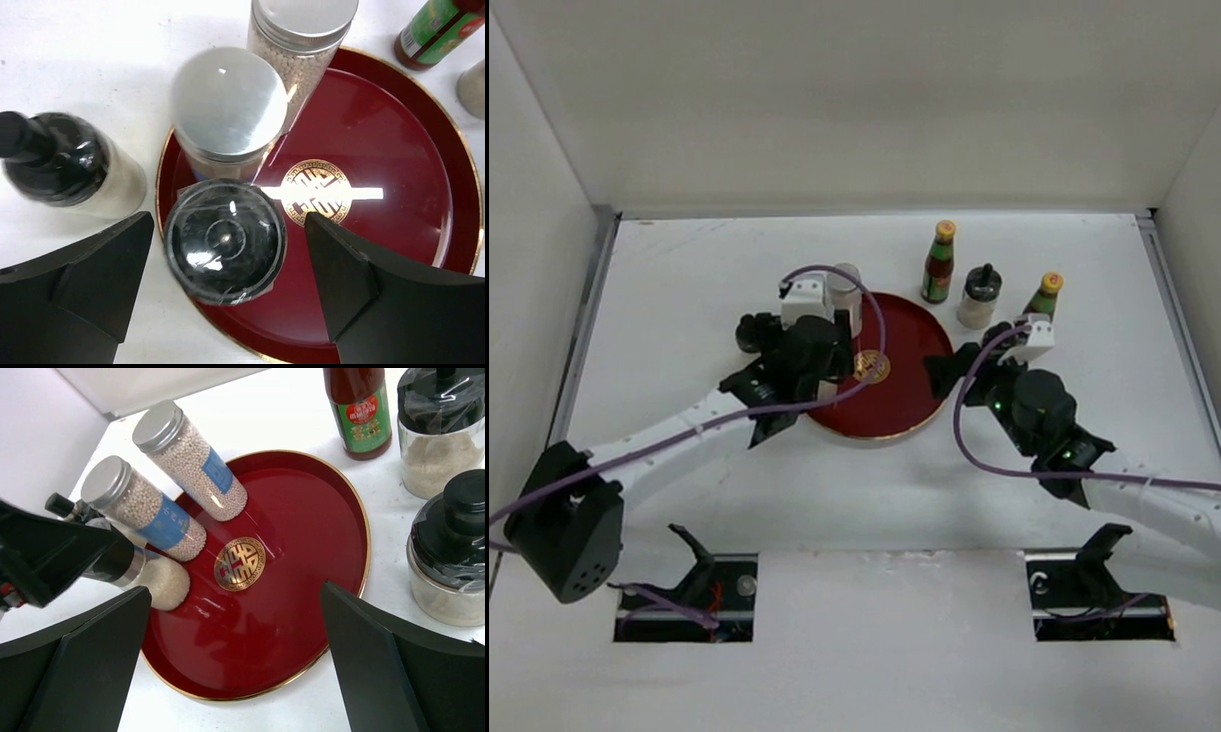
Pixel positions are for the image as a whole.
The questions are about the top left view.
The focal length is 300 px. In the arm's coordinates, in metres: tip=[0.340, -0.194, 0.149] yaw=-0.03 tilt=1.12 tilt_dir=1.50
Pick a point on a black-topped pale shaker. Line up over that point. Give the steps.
Black-topped pale shaker: pixel (225, 227)
Spot straight below the gripper: (227, 219)
Gap right in the picture ≈ -0.001 m
Gap up in the picture ≈ -0.005 m
Picture right, in the arm's axes = (cos(yaw), sin(yaw)) = (cos(-0.03), sin(-0.03)) = (1.000, -0.030)
Picture up, in the arm's axes = (-sin(yaw), cos(yaw)) = (0.030, 1.000)
Move = gap right · picture right + gap up · picture up = -0.001 · (1.000, -0.030) + (-0.005) · (0.030, 1.000) = (-0.001, -0.005) m
Goal = tip + move = (0.340, -0.194) + (-0.001, -0.005) = (0.339, -0.199) m
Length of the move = √((-0.001)² + (-0.005)²) = 0.005 m
Already lined up (within 0.02 m)? 0.005 < 0.02, so yes
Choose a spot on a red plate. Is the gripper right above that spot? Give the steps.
Red plate: pixel (394, 227)
Spot straight below the gripper: (227, 219)
Gap right in the picture ≈ 0.169 m
Gap up in the picture ≈ 0.009 m, ignoring height (the point only appears below the landing spot because of the viewpoint)
Picture right, in the arm's axes = (cos(yaw), sin(yaw)) = (cos(-0.03), sin(-0.03)) = (1.000, -0.030)
Picture up, in the arm's axes = (-sin(yaw), cos(yaw)) = (0.030, 1.000)
Move = gap right · picture right + gap up · picture up = 0.169 · (1.000, -0.030) + 0.009 · (0.030, 1.000) = (0.169, 0.004) m
Goal = tip + move = (0.340, -0.194) + (0.169, 0.004) = (0.509, -0.190) m
Length of the move = √(0.169² + 0.004²) = 0.169 m
Lined up (within 0.02 m)? 0.169 ≥ 0.02, so no
